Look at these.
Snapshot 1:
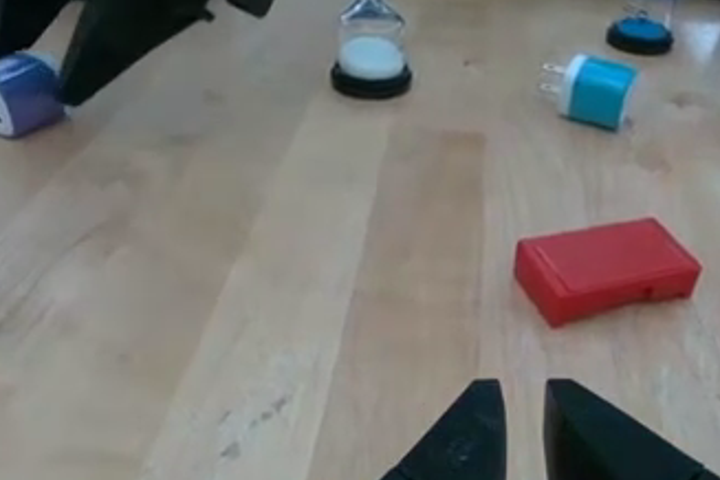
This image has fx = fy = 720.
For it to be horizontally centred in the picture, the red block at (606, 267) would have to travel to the left.
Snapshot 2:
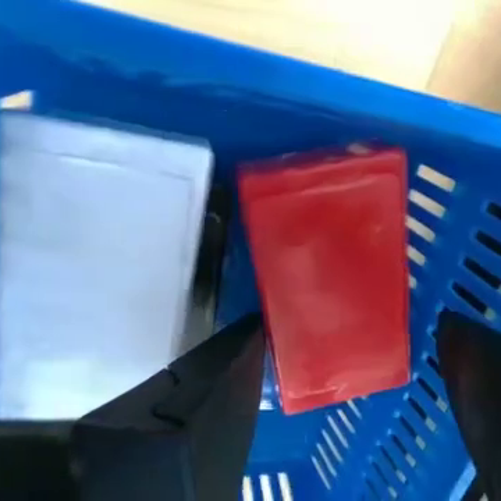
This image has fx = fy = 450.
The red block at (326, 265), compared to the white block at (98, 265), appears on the right side in the image.
